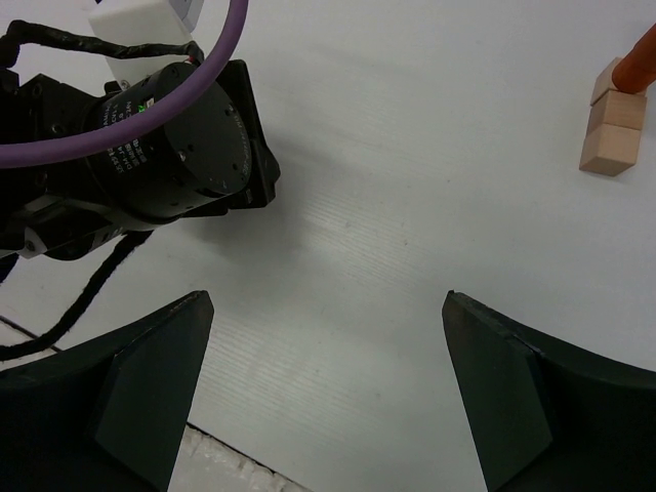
camera to the wood block tower located at (614, 123) distance pls
Report lengths in centimetres. Just the number.
Answer: 32.1
Give me the range from the camera to the spot at pixel (525, 112). Report lengths in centimetres. Just the number.
Answer: 36.2
From the viewpoint of this shot, is the spot at pixel (523, 346) under 20 cm away?
Answer: Yep
Distance of the spot at pixel (496, 329) from camera < 20 cm?
Answer: Yep
Is the spot at pixel (217, 314) set back farther from the camera than the spot at pixel (15, 140)?
Answer: Yep
